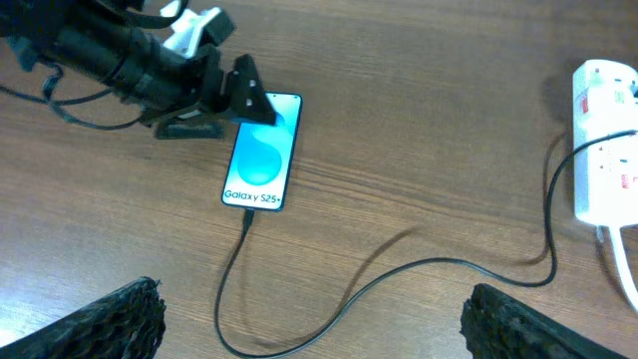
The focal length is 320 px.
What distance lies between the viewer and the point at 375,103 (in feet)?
1.409

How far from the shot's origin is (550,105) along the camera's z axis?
0.413 meters

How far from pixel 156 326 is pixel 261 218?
0.290 meters

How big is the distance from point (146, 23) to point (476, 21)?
0.439 m

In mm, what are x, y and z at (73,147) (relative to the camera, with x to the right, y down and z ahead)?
(-328, -43, 433)

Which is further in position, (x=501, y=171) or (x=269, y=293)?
(x=501, y=171)

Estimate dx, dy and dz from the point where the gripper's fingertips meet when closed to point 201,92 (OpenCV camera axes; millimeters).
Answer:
(-99, -110, 186)

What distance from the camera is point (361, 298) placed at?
346 millimetres

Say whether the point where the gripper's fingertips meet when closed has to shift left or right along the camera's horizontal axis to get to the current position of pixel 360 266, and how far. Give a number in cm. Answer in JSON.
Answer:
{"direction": "right", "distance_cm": 4.9}

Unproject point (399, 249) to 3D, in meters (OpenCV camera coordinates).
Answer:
(0.093, 0.079, 0.361)

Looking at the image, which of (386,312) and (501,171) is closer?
(386,312)

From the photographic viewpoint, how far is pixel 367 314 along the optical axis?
0.340 m

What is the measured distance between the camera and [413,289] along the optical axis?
1.135 feet

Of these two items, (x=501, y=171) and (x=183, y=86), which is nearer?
(x=183, y=86)

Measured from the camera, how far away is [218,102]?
11.61 inches

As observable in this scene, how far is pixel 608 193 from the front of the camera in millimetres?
344

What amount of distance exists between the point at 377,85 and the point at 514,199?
221 mm

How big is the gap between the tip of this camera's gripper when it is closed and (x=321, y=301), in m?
0.271

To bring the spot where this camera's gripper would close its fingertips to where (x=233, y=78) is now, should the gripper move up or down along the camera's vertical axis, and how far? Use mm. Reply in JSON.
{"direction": "up", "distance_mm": 129}

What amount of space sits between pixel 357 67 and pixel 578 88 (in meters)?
0.282

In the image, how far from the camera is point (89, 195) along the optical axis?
40.6cm

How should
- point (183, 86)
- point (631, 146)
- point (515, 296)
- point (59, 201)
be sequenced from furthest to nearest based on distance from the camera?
point (59, 201) → point (631, 146) → point (515, 296) → point (183, 86)

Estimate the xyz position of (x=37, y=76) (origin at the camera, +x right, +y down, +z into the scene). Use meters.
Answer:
(-0.417, -0.153, 0.480)

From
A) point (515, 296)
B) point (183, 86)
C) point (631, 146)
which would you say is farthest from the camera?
point (631, 146)

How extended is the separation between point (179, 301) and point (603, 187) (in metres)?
0.478

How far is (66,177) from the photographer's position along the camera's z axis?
0.418 m

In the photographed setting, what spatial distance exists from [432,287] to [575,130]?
264mm
